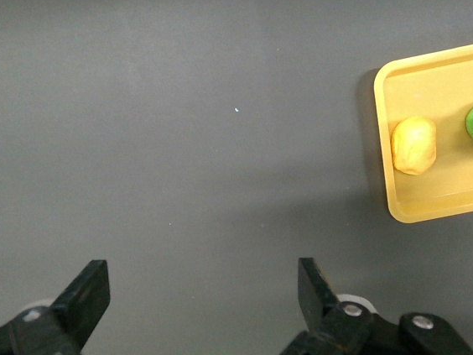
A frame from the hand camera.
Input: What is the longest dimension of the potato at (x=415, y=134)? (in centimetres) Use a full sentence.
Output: In the real world, the longest dimension of the potato at (x=415, y=134) is about 8.8 cm.
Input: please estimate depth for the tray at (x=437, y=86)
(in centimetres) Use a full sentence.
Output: Seen from the camera, the tray at (x=437, y=86) lies at a depth of 51.7 cm.
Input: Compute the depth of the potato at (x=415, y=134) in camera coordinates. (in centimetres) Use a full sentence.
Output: The potato at (x=415, y=134) lies at roughly 48.4 cm from the camera.
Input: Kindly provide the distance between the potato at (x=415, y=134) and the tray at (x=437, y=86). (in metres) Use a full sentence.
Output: The potato at (x=415, y=134) and the tray at (x=437, y=86) are 0.103 m apart.
